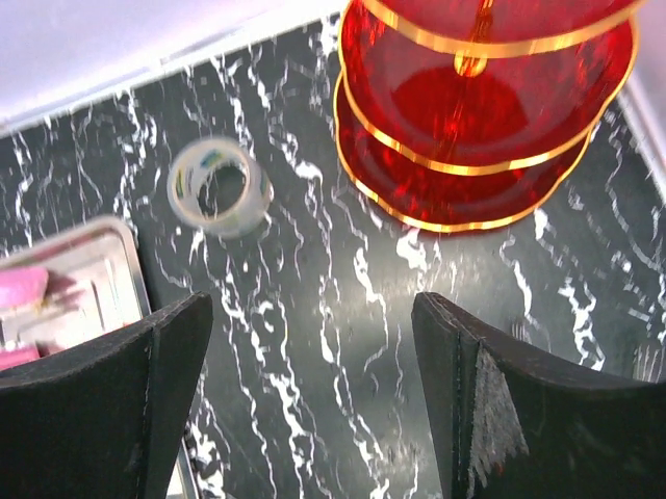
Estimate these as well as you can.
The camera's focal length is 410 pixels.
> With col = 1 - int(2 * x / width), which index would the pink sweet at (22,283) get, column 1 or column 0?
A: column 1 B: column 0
A
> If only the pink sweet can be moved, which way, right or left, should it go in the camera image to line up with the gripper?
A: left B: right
B
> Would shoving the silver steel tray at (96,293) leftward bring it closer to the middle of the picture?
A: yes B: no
B
